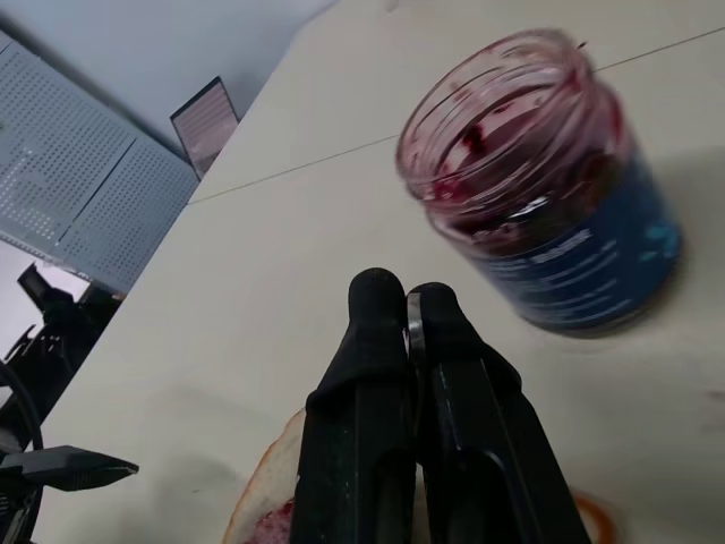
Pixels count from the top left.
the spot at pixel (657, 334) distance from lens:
13.3 cm
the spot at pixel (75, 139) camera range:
126.7 cm
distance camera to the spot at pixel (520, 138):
10.9 cm
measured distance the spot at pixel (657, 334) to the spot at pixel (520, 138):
7.6 cm
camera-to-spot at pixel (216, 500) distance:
23.6 cm
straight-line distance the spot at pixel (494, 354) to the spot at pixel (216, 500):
21.8 cm
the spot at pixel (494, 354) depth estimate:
7.4 cm
